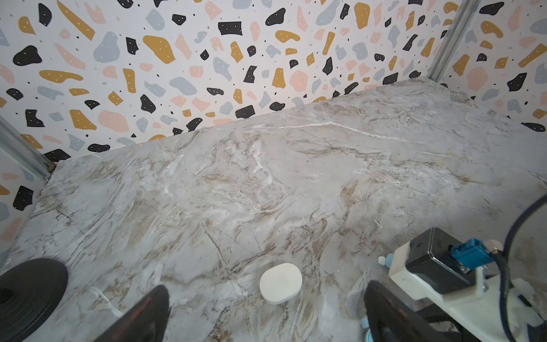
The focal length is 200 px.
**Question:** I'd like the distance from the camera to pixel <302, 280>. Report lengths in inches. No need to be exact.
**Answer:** 11 in

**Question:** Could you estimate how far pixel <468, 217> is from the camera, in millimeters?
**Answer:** 349 mm

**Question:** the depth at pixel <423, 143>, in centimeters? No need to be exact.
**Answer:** 48 cm

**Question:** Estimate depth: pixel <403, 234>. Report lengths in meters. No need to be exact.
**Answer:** 0.33 m

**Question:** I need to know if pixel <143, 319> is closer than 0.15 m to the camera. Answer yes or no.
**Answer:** yes

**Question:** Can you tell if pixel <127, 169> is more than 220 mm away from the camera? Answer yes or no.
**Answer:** yes

